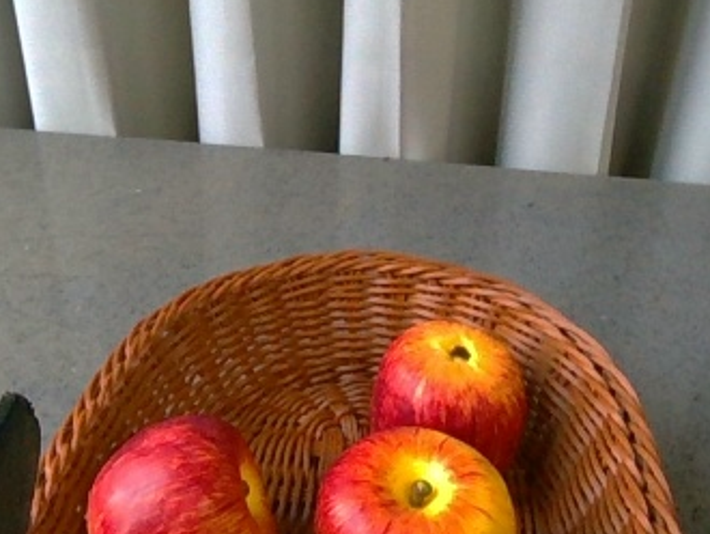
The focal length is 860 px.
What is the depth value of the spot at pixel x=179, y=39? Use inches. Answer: 27.9
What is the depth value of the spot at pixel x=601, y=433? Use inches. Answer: 14.2
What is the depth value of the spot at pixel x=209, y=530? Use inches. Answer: 11.7
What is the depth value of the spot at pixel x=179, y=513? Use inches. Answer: 11.6
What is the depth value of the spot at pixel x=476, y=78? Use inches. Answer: 27.2
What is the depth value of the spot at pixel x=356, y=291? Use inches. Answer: 18.1
